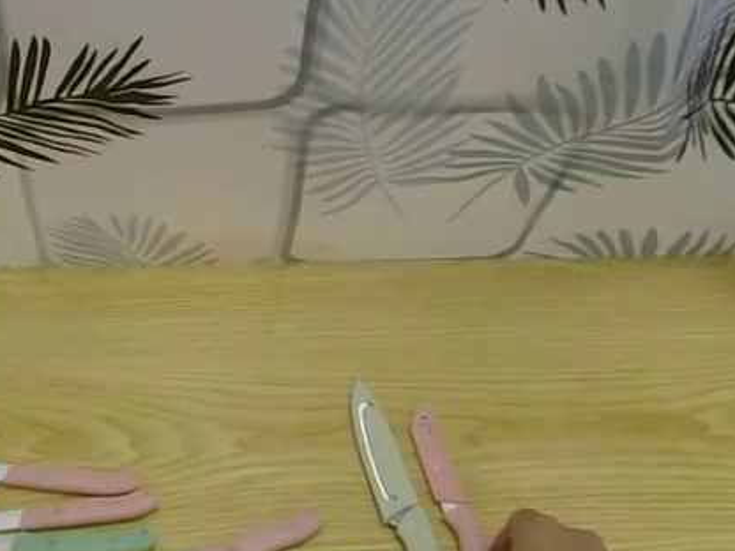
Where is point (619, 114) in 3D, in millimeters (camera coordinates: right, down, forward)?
(153, -112, 623)

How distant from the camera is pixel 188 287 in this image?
0.71m

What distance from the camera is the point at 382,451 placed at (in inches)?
24.95

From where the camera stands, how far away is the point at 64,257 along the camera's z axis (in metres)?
0.70

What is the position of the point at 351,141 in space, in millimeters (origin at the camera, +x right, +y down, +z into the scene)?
(-11, -101, 636)

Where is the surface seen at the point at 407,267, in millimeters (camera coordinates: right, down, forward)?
(29, -8, 774)

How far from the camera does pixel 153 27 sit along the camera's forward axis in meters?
0.53

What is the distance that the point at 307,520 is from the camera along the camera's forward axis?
58.2 cm

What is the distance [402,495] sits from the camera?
611mm

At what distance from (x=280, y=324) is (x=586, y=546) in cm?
28.2

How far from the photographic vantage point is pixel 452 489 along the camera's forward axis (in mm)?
622

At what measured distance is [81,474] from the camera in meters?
0.57

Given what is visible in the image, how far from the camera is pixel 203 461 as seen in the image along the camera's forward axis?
60.1 cm
